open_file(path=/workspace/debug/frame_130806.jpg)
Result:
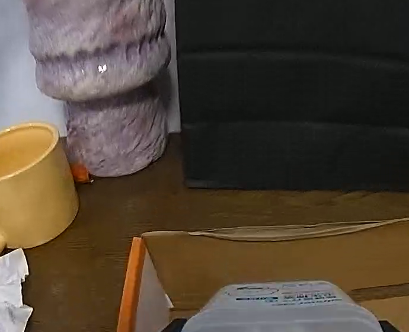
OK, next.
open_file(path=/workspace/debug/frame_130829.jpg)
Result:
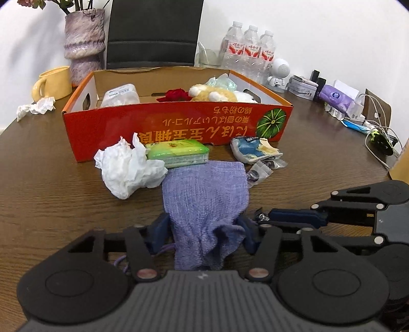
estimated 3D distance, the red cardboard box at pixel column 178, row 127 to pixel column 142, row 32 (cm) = 39
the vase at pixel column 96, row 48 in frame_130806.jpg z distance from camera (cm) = 36
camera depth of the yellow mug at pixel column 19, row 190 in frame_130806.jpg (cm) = 34
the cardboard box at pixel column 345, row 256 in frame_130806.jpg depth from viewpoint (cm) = 27
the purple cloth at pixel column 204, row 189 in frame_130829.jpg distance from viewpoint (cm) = 17
